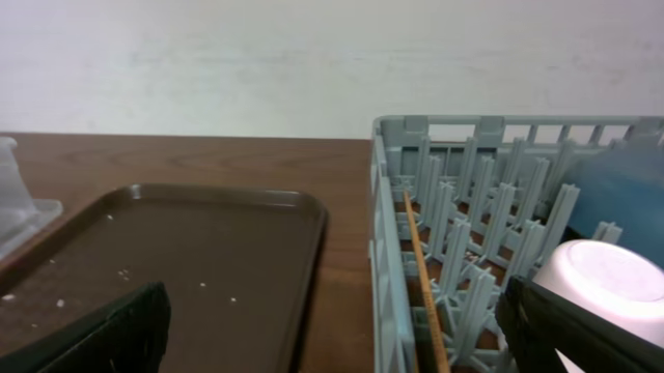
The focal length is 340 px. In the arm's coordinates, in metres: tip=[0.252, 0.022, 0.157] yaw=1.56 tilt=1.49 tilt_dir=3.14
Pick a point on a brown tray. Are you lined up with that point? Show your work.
Brown tray: at (178, 234)
Going straight down, the gripper lands: below the image
Error right in the image: about -0.184 m
Error up in the image: about 0.244 m
Image right, in the arm's axes = (cos(yaw), sin(yaw)) = (cos(1.56), sin(1.56)) = (0.011, 1.000)
Image up, in the arm's axes = (-sin(yaw), cos(yaw)) = (-1.000, 0.011)
Move = error right * image right + error up * image up = -0.184 * (0.011, 1.000) + 0.244 * (-1.000, 0.011) = (-0.246, -0.181) m
Goal = tip + move = (0.252, 0.022) + (-0.246, -0.181) = (0.006, -0.159) m
Length of the move = sqrt((-0.246)^2 + (-0.181)^2) = 0.305 m
Lined up (within 0.02 m)? 0.305 >= 0.02, so no
